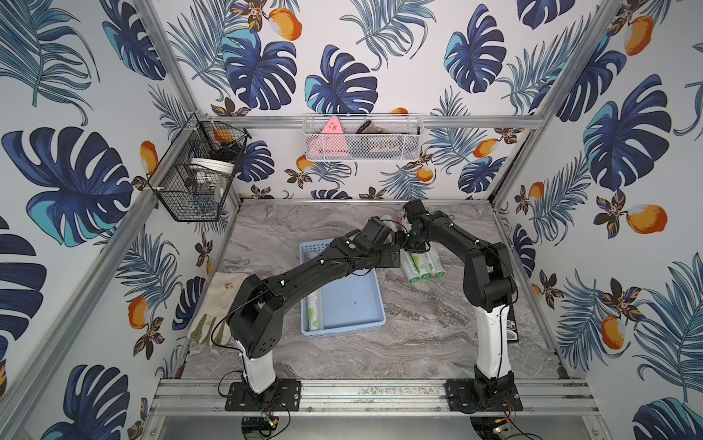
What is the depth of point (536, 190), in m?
1.010
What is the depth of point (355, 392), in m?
0.770
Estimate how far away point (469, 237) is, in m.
0.654
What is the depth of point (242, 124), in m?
0.962
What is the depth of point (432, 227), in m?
0.741
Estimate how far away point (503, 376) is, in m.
0.653
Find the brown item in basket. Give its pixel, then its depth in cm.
(368, 128), 92.3 cm
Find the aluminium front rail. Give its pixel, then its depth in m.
(321, 396), 0.771 m
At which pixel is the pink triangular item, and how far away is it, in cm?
(329, 144), 88.7 cm
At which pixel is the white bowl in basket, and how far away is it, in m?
(212, 167), 0.796 m
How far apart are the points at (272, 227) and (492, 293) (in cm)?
86.6
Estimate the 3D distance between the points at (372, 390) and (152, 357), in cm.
61.2
